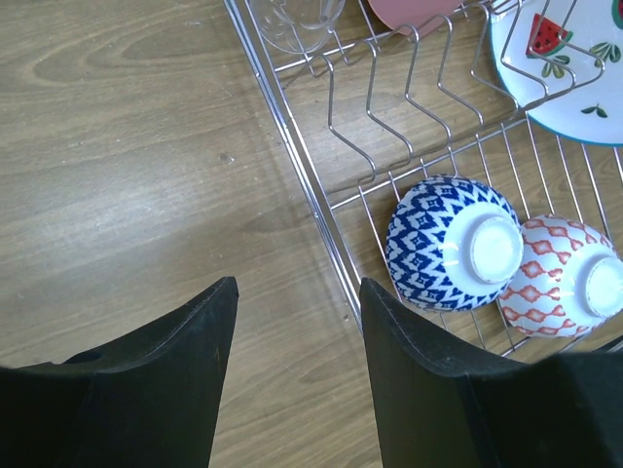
Measure how far the pink-patterned bowl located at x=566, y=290 is from the gripper's fingertips. [cm] No need to be exact. Format: JSON -> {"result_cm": 26}
What's the lateral misalignment of the dish rack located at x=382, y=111 relative to the jaws, in cm? No need to be exact. Format: JSON Count right as positive. -> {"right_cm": 7}
In gripper-forward terms, how far away is the dish rack from the tips, in cm? No need to be exact. Format: JSON -> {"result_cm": 21}
